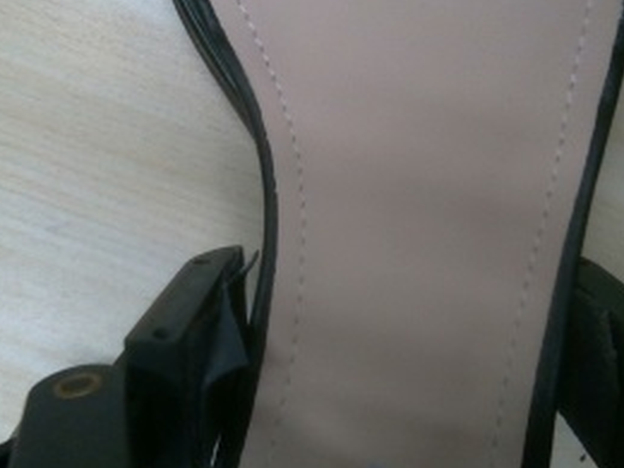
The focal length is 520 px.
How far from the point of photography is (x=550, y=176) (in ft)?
0.252

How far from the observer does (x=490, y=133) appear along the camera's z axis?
0.074 m

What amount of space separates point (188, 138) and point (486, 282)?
6.6 cm

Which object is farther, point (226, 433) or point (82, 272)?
point (82, 272)

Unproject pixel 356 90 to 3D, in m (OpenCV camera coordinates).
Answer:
(0.006, -0.021, 0.075)

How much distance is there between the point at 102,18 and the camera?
107 mm

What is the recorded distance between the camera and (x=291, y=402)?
0.084 meters

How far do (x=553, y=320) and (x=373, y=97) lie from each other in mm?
42

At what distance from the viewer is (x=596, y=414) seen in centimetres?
7.2

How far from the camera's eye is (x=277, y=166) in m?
0.092

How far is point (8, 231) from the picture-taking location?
0.385ft

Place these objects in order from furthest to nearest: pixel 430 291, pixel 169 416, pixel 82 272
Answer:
pixel 82 272 → pixel 430 291 → pixel 169 416

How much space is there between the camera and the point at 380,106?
2.94 inches

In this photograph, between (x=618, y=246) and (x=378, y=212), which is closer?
(x=378, y=212)

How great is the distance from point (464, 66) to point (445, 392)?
51 mm

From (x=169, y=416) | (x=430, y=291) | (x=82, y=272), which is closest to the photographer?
(x=169, y=416)

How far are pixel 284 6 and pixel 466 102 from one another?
0.122 ft

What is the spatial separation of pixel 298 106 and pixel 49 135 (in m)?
0.058

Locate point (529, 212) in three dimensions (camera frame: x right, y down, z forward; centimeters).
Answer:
(3.4, -0.3, 7.9)

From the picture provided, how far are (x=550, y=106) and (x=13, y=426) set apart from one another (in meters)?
0.133

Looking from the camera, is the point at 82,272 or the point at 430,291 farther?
the point at 82,272

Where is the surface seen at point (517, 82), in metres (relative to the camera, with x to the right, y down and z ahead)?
(0.029, -0.021, 0.073)

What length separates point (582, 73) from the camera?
86 mm
